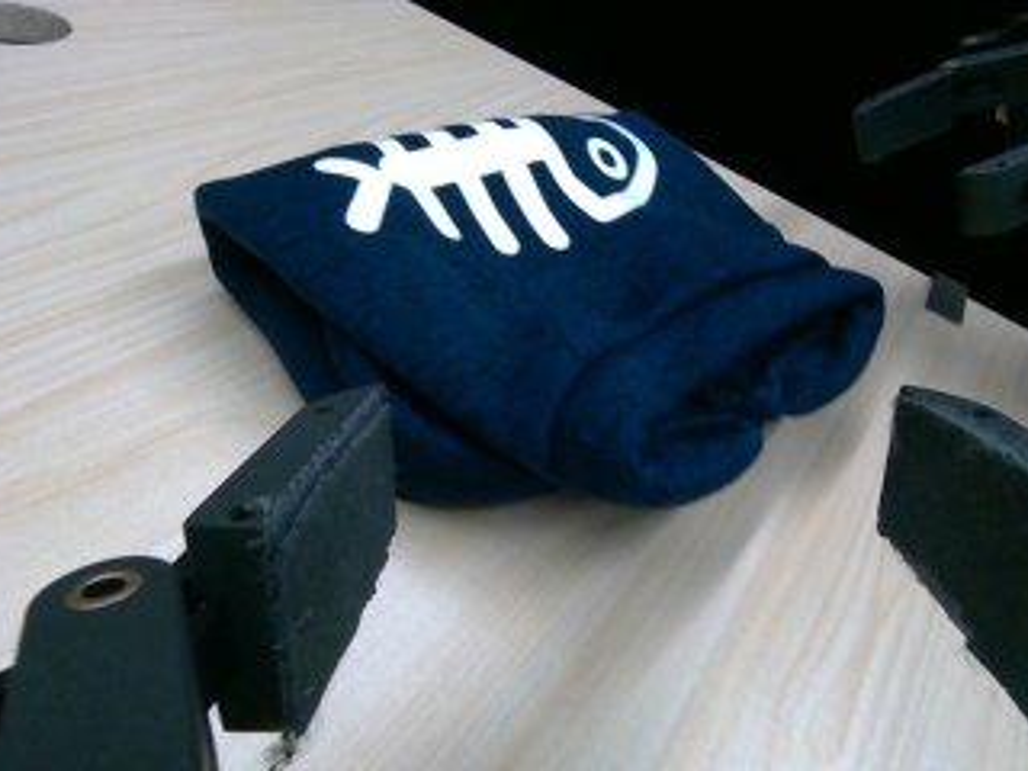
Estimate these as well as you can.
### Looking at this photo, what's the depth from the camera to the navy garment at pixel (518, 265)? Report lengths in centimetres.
22.8 centimetres

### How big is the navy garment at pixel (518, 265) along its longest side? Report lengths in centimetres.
21.6 centimetres

